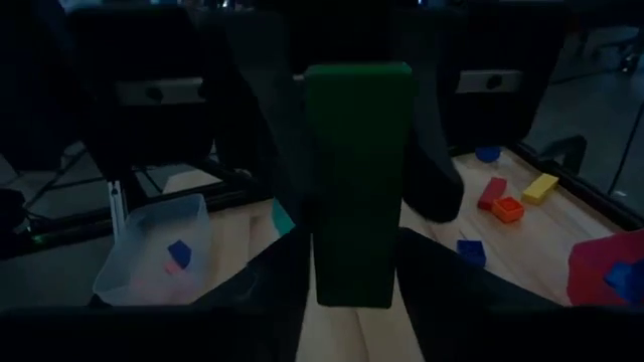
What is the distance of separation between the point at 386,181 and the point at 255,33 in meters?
0.07

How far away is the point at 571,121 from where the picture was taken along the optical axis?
233.9 centimetres

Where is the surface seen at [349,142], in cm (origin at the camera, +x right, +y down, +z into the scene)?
(0.6, -1.0, 8.2)

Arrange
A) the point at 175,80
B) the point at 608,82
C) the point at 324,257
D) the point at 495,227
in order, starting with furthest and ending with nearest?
the point at 608,82, the point at 495,227, the point at 175,80, the point at 324,257

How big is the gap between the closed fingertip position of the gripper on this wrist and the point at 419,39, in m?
0.07

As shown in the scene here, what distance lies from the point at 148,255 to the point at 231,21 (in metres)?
0.53

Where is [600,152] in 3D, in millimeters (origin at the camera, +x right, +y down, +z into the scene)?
(1690, -186, 1978)

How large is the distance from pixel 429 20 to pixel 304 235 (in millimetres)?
86

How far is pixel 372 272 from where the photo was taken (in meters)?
0.10

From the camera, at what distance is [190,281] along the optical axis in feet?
1.44

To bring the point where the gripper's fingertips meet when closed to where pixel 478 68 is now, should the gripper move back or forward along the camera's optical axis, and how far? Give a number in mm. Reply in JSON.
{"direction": "forward", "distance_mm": 26}

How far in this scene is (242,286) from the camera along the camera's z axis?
65mm

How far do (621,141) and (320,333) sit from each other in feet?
8.37

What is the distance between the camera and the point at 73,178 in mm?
2741

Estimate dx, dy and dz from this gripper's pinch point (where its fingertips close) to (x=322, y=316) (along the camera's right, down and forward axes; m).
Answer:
(-0.013, 0.148, 0.297)

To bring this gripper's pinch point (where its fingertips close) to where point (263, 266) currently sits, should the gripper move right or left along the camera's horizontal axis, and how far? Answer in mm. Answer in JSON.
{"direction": "left", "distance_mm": 25}

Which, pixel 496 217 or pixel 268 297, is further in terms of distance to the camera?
pixel 496 217

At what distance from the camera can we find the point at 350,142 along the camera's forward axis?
0.269 feet

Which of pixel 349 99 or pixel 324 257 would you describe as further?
pixel 324 257

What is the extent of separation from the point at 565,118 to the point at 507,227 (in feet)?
8.20

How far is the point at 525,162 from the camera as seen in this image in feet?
1.99

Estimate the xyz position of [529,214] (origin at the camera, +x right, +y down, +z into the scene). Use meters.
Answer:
(0.315, 0.049, 0.497)

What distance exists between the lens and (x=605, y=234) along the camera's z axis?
17.44 inches

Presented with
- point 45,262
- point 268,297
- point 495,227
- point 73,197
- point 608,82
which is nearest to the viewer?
point 268,297

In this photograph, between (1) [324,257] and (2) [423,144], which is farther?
(1) [324,257]

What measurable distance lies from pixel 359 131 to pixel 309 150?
14mm

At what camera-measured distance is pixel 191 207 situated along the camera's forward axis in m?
0.57
